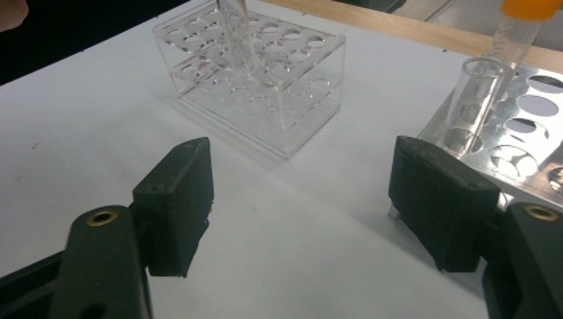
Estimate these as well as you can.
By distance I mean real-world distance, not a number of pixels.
What is the direct line distance between the spot at pixel (x=514, y=60) and the spot at pixel (x=270, y=259)? Say it as you would aloud.
=> Seventeen centimetres.
Distance from camera: which is greater, the spot at pixel (x=278, y=226) or the spot at pixel (x=195, y=53)?
=> The spot at pixel (x=195, y=53).
nearer the camera? the spot at pixel (x=316, y=286) or the spot at pixel (x=47, y=243)
=> The spot at pixel (x=316, y=286).
Can you tell how far the spot at pixel (x=24, y=265) is from the camera? Say it as you would aloud.
=> Twenty centimetres.
In terms of distance to the camera, which is greater: the spot at pixel (x=270, y=259) or the spot at pixel (x=514, y=60)?
=> The spot at pixel (x=270, y=259).
Let me check the distance from the spot at pixel (x=24, y=265) to the spot at pixel (x=316, y=286). Say it as you would aloud.
=> Twenty centimetres.
